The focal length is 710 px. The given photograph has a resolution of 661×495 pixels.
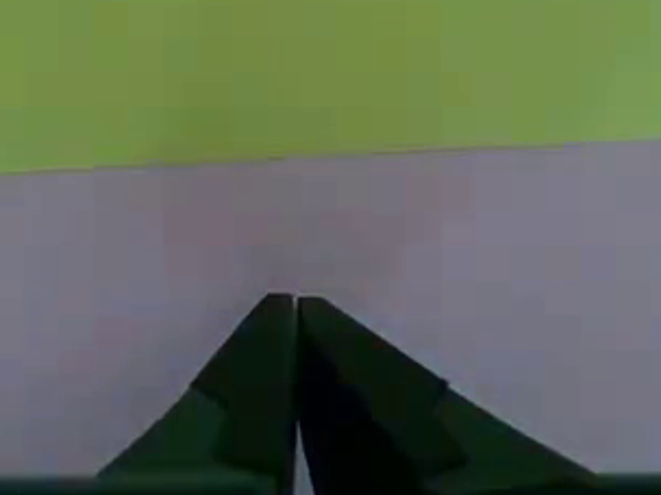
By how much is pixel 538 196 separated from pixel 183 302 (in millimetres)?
64

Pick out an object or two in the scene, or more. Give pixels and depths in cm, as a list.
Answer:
- pink sheet [188, 263]: 11.1 cm

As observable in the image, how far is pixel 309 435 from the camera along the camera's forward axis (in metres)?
0.09

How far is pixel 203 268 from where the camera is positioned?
0.11 m

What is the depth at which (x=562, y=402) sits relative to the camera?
120 millimetres

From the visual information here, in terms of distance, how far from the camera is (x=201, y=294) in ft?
0.36

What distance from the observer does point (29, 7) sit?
0.11m

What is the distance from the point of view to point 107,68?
0.11m

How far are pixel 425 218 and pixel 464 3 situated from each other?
0.137 feet

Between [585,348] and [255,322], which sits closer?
[255,322]

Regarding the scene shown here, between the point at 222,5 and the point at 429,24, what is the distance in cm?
3.7

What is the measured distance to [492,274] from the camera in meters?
0.12

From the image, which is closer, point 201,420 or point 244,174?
point 201,420

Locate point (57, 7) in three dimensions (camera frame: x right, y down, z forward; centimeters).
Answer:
(-4.7, -4.1, 11.4)

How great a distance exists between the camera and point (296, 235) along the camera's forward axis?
0.12 m

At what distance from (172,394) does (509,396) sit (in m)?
0.05

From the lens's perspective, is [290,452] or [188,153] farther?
[188,153]

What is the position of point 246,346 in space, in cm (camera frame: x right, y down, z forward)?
(-1.0, 1.2, 8.4)
